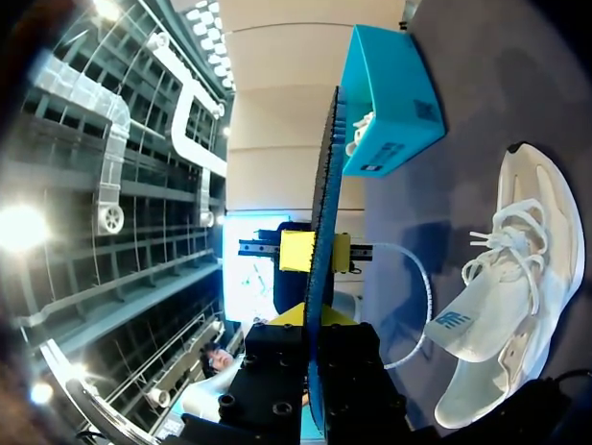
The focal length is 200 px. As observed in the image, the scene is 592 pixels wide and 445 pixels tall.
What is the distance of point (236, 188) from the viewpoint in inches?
78.58

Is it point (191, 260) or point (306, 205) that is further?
point (191, 260)

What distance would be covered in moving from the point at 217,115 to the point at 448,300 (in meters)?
7.017

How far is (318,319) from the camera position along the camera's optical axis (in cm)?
8.7

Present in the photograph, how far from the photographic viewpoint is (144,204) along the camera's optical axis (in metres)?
4.473

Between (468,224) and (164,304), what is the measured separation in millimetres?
6793

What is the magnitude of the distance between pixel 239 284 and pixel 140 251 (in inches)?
186.33

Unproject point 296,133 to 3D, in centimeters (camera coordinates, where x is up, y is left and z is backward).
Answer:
(91.7, 0.3, -193.7)

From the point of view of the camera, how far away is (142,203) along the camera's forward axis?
4.394m

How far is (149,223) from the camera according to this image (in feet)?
15.491

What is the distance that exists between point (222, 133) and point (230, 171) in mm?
4844

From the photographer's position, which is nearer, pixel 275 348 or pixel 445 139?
pixel 275 348

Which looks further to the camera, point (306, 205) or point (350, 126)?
point (306, 205)

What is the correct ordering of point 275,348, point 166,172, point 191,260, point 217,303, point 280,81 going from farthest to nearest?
point 217,303
point 191,260
point 166,172
point 280,81
point 275,348

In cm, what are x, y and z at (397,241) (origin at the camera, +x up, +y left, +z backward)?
(-5.2, -27.9, -50.4)

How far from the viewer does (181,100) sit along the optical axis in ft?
12.807

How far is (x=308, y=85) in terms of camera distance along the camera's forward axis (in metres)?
1.925

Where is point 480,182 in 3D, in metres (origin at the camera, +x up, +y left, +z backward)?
(0.061, -0.258, -0.193)

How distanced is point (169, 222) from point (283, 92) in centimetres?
545.7

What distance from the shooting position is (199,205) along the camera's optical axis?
6.039 m

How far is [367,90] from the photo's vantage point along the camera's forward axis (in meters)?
0.543

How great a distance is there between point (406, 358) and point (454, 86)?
591mm

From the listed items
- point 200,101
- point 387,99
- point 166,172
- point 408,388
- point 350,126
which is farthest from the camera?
point 166,172
